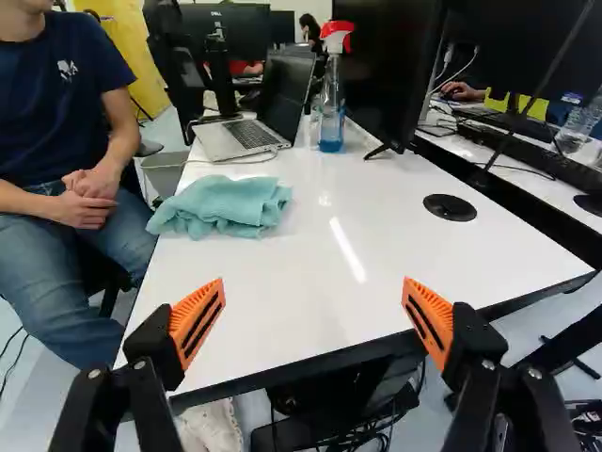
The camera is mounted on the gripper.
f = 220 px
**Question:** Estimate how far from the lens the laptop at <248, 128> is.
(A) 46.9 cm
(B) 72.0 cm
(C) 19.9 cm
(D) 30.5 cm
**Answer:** B

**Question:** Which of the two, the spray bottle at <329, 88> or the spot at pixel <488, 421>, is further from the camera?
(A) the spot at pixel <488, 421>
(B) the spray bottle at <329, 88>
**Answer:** B

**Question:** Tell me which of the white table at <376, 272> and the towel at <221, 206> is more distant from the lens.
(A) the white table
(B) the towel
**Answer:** B

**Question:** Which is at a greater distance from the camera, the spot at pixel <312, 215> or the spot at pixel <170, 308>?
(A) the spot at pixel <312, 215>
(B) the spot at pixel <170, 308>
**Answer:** A

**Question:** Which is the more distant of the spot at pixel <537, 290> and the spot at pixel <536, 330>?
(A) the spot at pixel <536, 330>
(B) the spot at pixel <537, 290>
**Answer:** A

